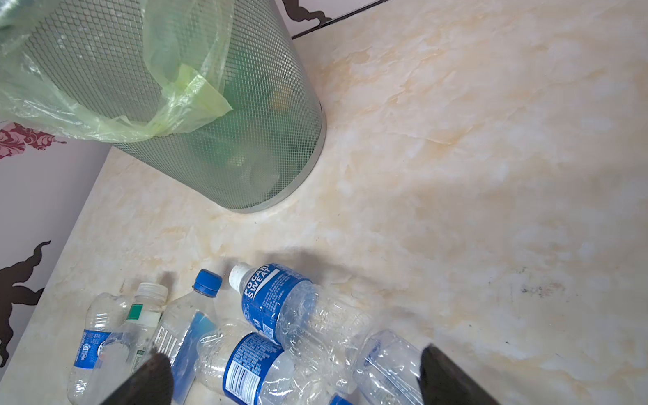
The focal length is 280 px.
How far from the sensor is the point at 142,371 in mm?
76

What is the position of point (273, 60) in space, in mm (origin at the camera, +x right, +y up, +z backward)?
(-50, 129, -265)

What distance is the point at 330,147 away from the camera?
37.5 cm

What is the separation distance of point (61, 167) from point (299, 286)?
755mm

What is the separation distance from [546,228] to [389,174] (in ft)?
0.463

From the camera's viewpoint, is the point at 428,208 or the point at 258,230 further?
the point at 258,230

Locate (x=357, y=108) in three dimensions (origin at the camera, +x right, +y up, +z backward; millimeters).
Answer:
(43, 120, -384)

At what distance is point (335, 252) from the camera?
310mm

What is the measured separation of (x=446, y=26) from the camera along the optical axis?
1.248ft

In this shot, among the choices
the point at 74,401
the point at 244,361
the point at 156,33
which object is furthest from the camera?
the point at 74,401

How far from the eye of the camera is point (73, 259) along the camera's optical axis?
53.2cm

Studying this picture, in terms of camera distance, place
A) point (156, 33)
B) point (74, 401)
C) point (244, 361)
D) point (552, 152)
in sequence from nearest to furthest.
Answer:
point (156, 33)
point (244, 361)
point (552, 152)
point (74, 401)

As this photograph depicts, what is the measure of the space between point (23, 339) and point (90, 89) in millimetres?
641

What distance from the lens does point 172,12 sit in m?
0.166

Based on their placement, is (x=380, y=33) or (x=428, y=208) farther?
(x=380, y=33)

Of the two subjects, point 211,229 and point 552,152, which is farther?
point 211,229

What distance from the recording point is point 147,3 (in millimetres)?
148

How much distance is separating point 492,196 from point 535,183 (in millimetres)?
33

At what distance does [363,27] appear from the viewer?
0.451 meters

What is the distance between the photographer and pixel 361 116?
0.375m

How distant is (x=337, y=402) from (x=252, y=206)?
0.229 meters

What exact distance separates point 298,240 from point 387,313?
0.414ft

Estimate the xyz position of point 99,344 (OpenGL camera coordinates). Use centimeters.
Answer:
(-29.9, -17.7, -33.5)
